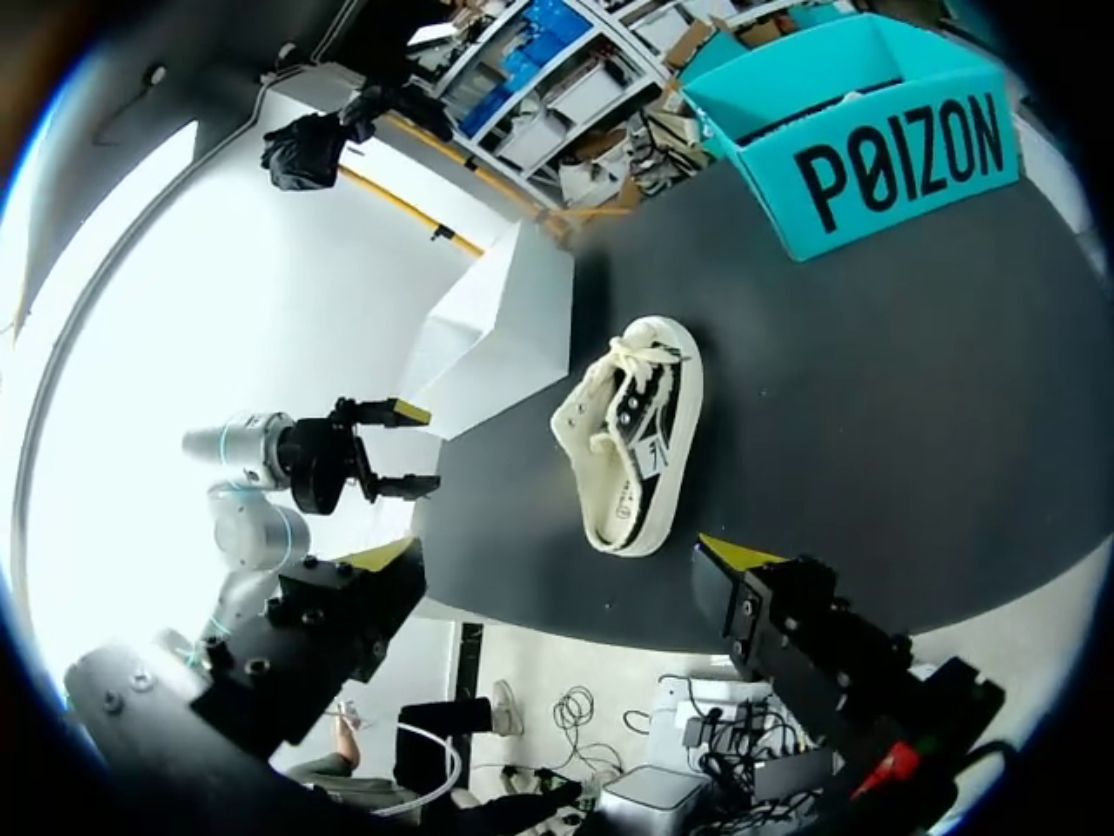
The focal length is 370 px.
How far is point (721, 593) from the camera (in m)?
0.086
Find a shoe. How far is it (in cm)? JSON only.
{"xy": [624, 427], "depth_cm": 31.1}
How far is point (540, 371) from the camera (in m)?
0.548
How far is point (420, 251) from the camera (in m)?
1.736
